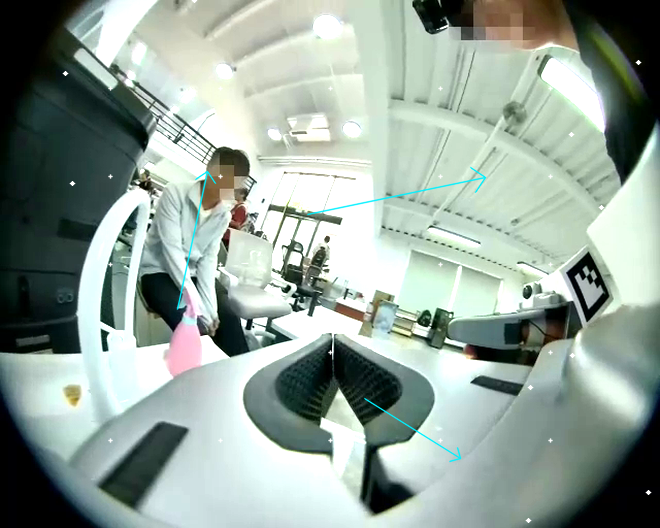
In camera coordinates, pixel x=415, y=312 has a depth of 14.1 ft.
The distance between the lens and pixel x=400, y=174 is 7.2 ft.
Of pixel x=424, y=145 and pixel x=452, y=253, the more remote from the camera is pixel x=452, y=253.
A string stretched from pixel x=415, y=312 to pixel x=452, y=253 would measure 7.2 ft.
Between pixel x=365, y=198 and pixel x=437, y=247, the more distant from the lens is pixel x=365, y=198.
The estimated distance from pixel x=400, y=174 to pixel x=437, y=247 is 10.6 ft.
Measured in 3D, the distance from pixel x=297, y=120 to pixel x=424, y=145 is 16.3 ft.
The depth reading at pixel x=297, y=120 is 13.7 ft.
